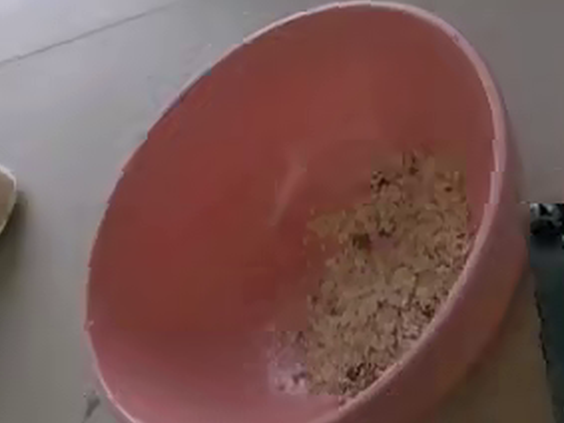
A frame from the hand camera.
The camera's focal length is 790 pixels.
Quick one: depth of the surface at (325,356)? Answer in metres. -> Around 0.233 m.
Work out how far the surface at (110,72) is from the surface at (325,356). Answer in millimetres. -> Around 229 mm.
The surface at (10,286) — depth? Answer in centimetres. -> Around 36.7 cm.
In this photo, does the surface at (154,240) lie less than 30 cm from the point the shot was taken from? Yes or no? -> Yes.
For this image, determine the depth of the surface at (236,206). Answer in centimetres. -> Around 24.8 cm.
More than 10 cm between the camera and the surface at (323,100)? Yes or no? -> Yes.
